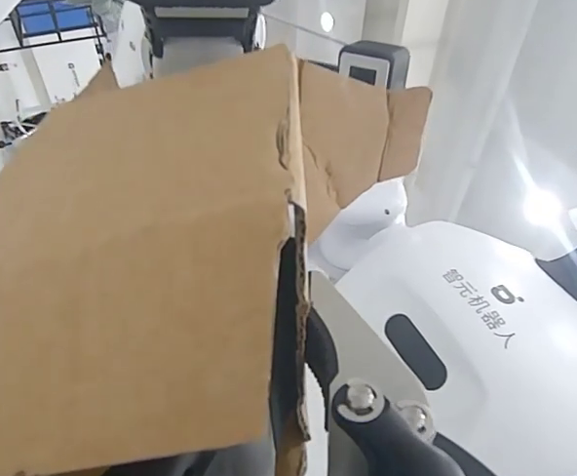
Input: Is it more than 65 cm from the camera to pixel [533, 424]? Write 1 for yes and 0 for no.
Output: 0
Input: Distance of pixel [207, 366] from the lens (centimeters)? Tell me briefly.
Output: Pixel [207, 366] is at a depth of 7.3 cm.
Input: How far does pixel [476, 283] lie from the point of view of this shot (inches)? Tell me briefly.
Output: Looking through the camera, pixel [476, 283] is about 14.2 in away.
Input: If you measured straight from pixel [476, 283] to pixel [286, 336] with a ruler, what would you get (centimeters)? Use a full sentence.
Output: Pixel [286, 336] lies at a distance from pixel [476, 283] of about 29.6 cm.
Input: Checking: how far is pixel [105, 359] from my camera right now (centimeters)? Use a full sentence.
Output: From where the picture was taken, pixel [105, 359] is about 7.5 cm away.
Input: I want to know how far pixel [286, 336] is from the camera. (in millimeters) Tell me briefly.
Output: Pixel [286, 336] appears at a camera distance of 106 mm.
